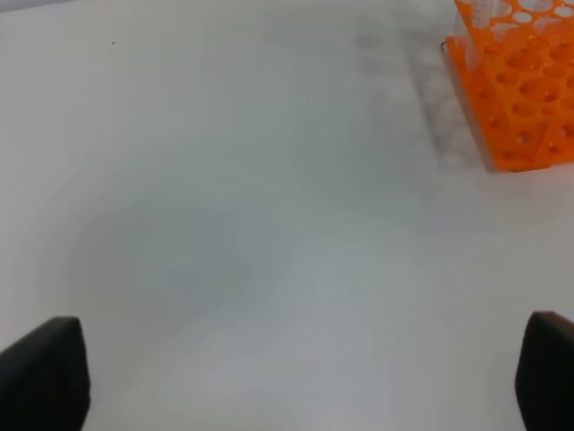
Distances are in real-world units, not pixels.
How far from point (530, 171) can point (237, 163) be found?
20.3cm

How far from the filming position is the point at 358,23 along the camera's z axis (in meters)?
0.52

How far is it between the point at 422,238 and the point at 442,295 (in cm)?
4.2

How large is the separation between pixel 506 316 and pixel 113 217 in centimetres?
25.3

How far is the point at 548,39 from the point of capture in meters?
0.37

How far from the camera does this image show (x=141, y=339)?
324 mm

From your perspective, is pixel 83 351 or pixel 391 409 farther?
pixel 391 409

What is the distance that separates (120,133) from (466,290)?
27.3 centimetres

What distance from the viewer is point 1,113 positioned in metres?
0.45

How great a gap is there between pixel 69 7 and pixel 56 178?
0.23 m

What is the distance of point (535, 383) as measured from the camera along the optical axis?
0.321ft

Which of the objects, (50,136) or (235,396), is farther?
(50,136)

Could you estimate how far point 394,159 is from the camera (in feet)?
1.33

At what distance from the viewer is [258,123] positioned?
1.429 feet

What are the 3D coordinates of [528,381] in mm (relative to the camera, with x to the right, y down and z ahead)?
(42, 29, 100)

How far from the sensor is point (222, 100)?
0.45 m

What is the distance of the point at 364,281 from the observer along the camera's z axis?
34.3 cm

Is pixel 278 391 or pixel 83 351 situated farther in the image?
pixel 278 391

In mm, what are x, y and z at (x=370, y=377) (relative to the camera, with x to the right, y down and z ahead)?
(44, 86, 304)

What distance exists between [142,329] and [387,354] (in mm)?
140

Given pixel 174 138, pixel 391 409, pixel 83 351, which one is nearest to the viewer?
pixel 83 351

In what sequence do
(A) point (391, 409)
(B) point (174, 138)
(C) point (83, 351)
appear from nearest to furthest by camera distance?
(C) point (83, 351)
(A) point (391, 409)
(B) point (174, 138)

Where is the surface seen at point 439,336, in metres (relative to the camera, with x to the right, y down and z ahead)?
(0.085, 0.067, 0.318)
